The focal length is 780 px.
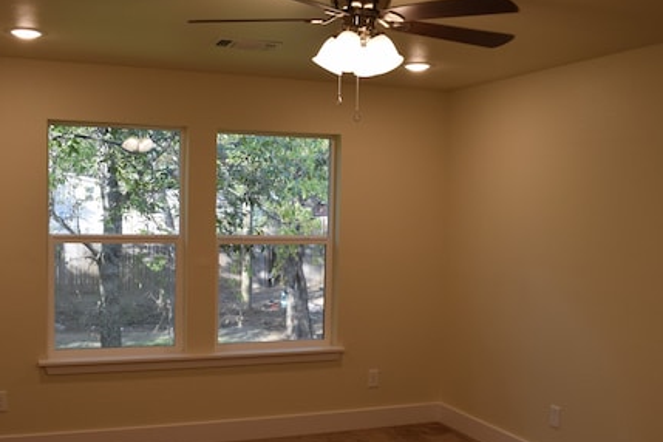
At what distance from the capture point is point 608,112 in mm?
4053

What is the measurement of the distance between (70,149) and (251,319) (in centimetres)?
153

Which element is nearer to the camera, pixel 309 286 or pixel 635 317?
pixel 635 317

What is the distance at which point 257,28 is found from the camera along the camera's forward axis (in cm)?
354

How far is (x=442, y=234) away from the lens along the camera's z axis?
17.8ft

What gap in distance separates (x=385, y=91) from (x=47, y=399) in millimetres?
2848

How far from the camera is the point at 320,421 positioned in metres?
5.05

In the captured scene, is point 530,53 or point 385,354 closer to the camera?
point 530,53

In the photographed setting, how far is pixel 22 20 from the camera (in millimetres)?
3435

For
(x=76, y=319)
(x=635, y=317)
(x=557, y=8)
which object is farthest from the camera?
(x=76, y=319)

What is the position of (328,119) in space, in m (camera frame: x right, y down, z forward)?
(-0.02, -0.64, 5.05)

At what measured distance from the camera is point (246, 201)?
16.4 feet

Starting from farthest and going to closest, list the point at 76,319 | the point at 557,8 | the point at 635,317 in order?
the point at 76,319 → the point at 635,317 → the point at 557,8

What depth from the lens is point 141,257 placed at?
4735mm

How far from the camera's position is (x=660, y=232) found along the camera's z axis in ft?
12.3

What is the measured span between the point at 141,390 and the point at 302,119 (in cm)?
194

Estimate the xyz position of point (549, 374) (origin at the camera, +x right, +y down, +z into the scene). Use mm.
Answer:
(1222, 866, 4425)

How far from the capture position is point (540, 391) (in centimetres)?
450

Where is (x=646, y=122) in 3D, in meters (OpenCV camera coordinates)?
(1.50, -0.46, 3.84)

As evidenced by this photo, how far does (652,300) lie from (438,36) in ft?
5.99

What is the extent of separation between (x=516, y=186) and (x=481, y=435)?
159 centimetres

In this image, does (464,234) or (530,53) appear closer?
(530,53)

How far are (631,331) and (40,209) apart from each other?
322 cm
